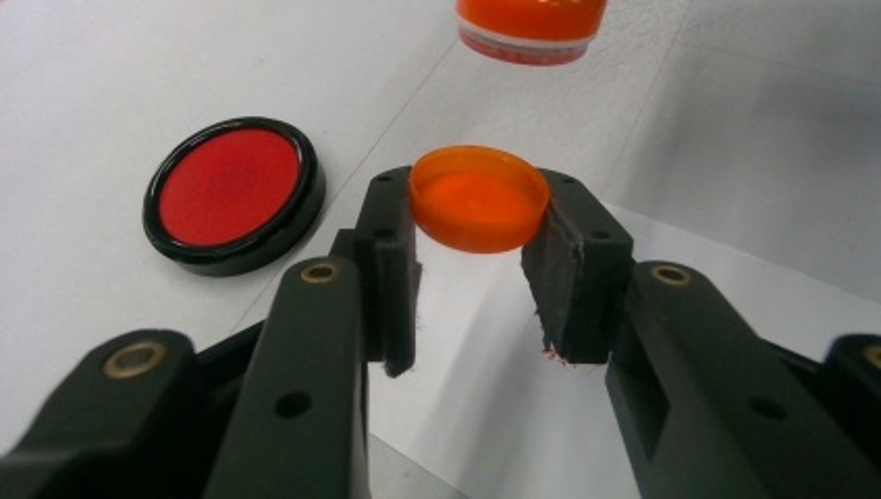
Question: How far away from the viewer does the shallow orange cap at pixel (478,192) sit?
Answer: The depth is 8.4 cm.

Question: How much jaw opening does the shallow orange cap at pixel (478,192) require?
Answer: About 2.5 cm across.

